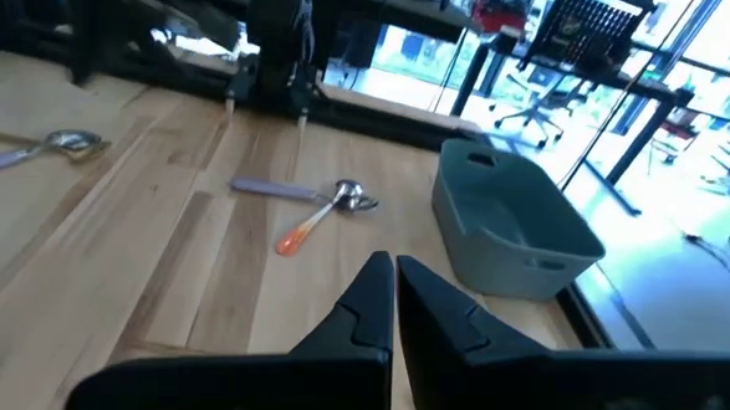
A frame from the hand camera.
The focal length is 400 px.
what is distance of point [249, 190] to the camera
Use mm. 450 mm
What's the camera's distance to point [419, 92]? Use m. 3.437 m
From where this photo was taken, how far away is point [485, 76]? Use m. 3.477 m
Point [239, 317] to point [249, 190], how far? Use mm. 170 mm
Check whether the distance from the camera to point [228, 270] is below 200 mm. No
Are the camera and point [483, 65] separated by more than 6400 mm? No
